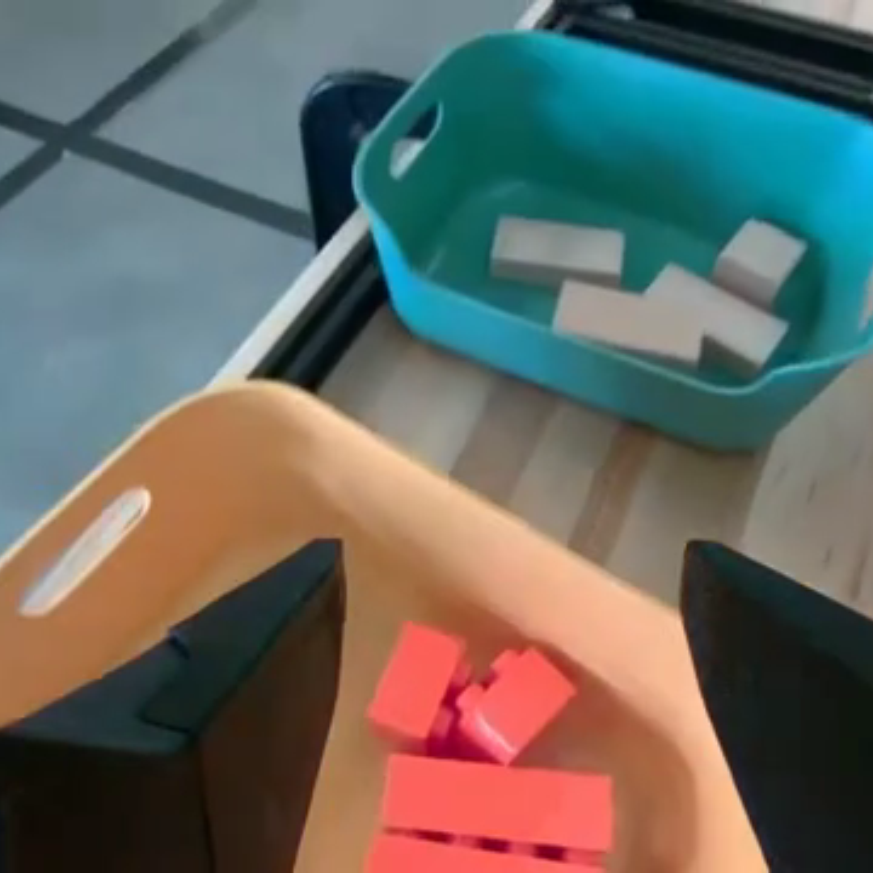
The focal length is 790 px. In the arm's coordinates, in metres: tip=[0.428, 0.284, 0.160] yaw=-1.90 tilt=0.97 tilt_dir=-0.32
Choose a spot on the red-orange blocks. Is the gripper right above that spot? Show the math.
Red-orange blocks: pixel (488, 743)
Where the gripper would land: (500, 799)
Offset right in the picture ≈ -0.003 m
Offset up in the picture ≈ 0.016 m
Picture right, in the arm's axes = (cos(yaw), sin(yaw)) = (cos(-1.90), sin(-1.90)) = (-0.323, -0.946)
Picture up, in the arm's axes = (-sin(yaw), cos(yaw)) = (0.946, -0.323)
Move = offset right * picture right + offset up * picture up = -0.003 * (-0.323, -0.946) + 0.016 * (0.946, -0.323) = (0.016, -0.002) m
Target = tip + move = (0.428, 0.284) + (0.016, -0.002) = (0.444, 0.282) m
Distance to move = sqrt(0.016^2 + (-0.002)^2) = 0.016 m
Lined up (within 0.02 m)? 0.016 < 0.02, so yes
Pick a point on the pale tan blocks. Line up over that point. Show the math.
Pale tan blocks: pixel (631, 321)
Where the gripper would land: (500, 799)
Offset right in the picture ≈ 0.059 m
Offset up in the picture ≈ 0.183 m
Picture right, in the arm's axes = (cos(yaw), sin(yaw)) = (cos(-1.90), sin(-1.90)) = (-0.323, -0.946)
Picture up, in the arm's axes = (-sin(yaw), cos(yaw)) = (0.946, -0.323)
Move = offset right * picture right + offset up * picture up = 0.059 * (-0.323, -0.946) + 0.183 * (0.946, -0.323) = (0.154, -0.115) m
Target = tip + move = (0.428, 0.284) + (0.154, -0.115) = (0.582, 0.169) m
Distance to move = sqrt(0.154^2 + (-0.115)^2) = 0.192 m
Lined up to begin with (within 0.02 m)? 0.192 >= 0.02, so no
